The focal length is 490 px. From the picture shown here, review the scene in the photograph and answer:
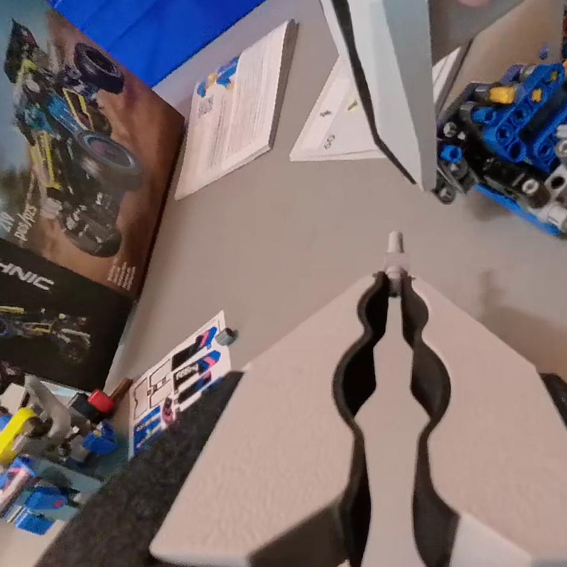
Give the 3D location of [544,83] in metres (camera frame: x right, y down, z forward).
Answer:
(0.087, -0.066, 0.153)

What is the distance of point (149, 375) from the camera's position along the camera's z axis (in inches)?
12.54

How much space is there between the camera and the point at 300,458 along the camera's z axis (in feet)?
0.253

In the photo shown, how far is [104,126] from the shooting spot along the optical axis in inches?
16.03

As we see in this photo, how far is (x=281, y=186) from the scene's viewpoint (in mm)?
315

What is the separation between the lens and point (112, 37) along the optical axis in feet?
1.823

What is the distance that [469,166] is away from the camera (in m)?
0.171

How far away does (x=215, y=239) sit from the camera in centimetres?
34.3

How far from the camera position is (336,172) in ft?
0.923

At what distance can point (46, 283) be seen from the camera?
33.8cm
